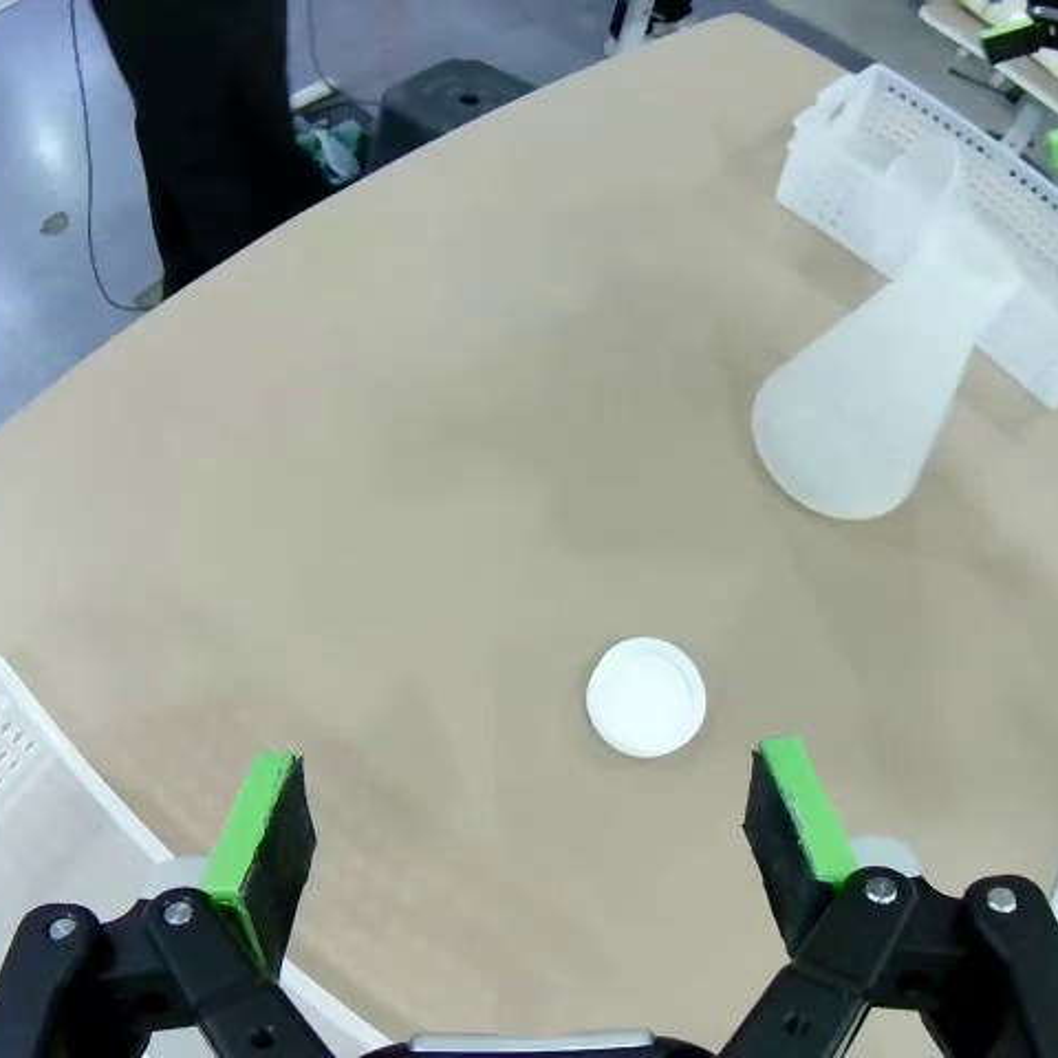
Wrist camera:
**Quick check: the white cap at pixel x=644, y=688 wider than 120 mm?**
Nope

